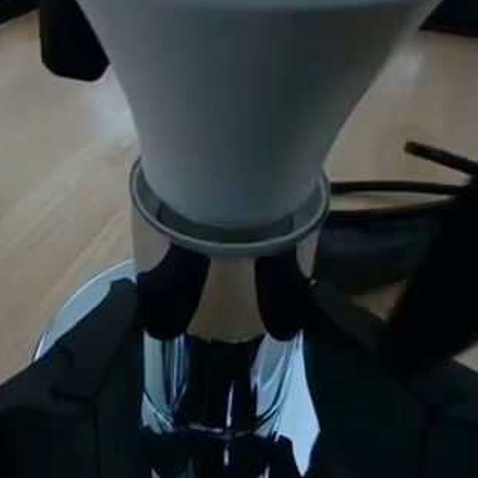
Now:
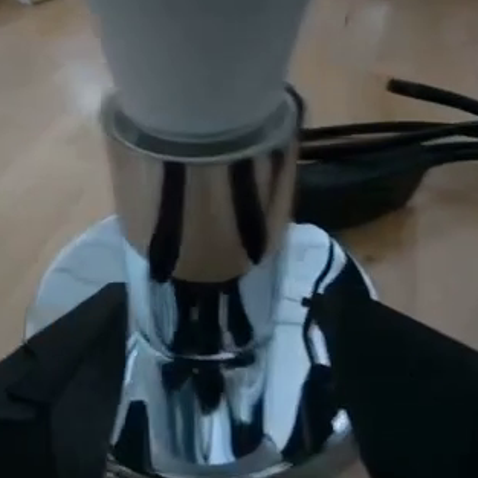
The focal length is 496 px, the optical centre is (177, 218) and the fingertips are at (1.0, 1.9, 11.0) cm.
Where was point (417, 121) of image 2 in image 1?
[436, 183]
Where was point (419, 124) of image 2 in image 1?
[436, 187]
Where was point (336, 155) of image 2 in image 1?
[354, 221]
